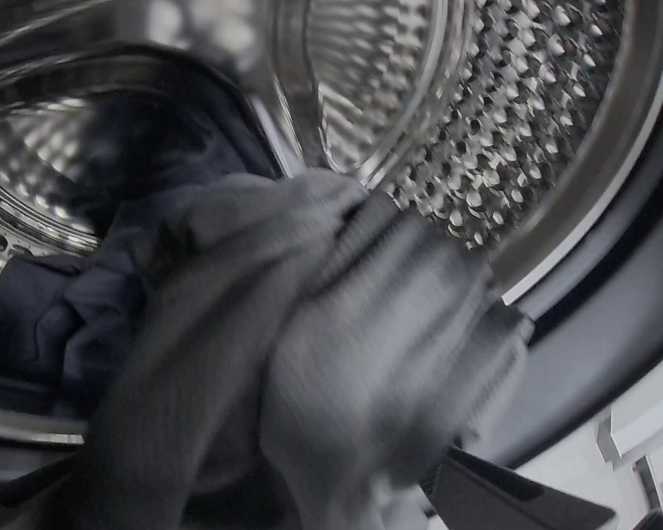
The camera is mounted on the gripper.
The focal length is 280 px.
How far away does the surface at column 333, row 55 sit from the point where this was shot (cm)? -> It's roughly 22.6 cm from the lens.
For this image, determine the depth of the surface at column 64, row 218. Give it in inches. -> It's about 8.3 in away.
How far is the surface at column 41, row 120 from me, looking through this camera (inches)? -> It's about 5.7 in away.
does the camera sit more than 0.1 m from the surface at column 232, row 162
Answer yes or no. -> yes
